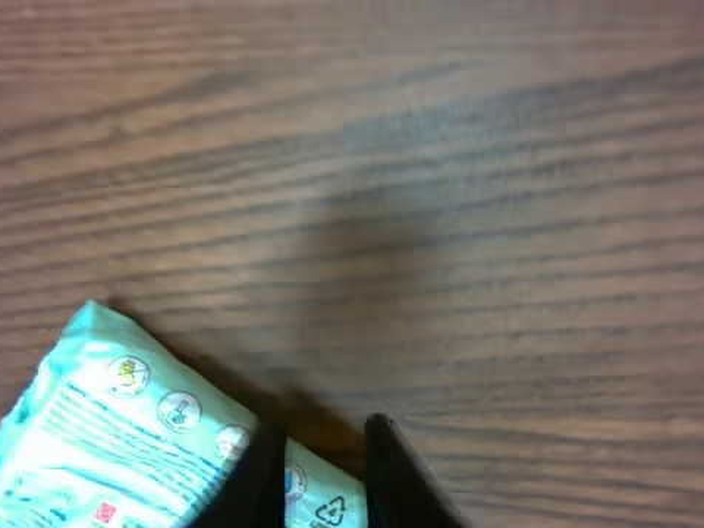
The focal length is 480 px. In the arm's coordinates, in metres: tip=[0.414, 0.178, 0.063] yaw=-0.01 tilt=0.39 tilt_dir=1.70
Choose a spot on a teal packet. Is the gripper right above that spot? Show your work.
Teal packet: pixel (125, 426)
Where the gripper would land: (351, 354)
Offset right in the picture ≈ -0.067 m
Offset up in the picture ≈ -0.017 m
Picture right, in the arm's axes = (cos(yaw), sin(yaw)) = (cos(-0.01), sin(-0.01)) = (1.000, -0.010)
Picture up, in the arm's axes = (-sin(yaw), cos(yaw)) = (0.010, 1.000)
Move = offset right × picture right + offset up × picture up = -0.067 × (1.000, -0.010) + (-0.017) × (0.010, 1.000) = (-0.067, -0.016) m
New position = tip + move = (0.414, 0.178) + (-0.067, -0.016) = (0.347, 0.162) m
Length of the move = √((-0.067)² + (-0.016)²) = 0.069 m
Lined up (within 0.02 m)? 0.069 ≥ 0.02, so no
